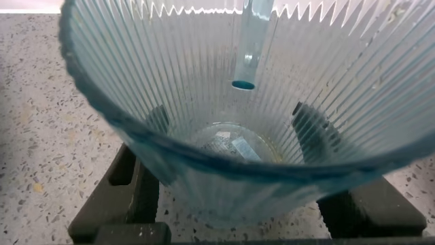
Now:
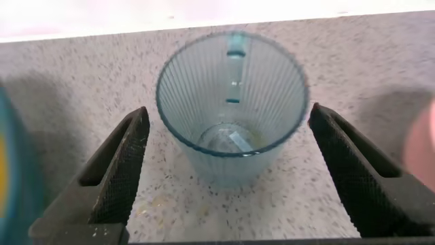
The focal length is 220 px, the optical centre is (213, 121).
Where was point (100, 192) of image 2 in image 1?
on the gripper
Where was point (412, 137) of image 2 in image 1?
out of view
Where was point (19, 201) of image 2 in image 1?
out of view
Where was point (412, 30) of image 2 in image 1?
out of view
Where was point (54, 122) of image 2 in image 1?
out of view
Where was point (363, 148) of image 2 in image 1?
on the gripper
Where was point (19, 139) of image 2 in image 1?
out of view
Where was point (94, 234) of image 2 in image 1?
on the gripper
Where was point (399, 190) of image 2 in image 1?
on the gripper
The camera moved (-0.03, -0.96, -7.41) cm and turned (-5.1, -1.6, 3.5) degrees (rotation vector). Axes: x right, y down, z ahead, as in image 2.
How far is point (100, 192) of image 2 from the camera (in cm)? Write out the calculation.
In image 1: it moves with the camera, so can't triangulate
Depth by eye: about 7.1 cm
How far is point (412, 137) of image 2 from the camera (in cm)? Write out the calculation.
In image 1: out of view, so can't triangulate
Depth by eye: about 14.5 cm
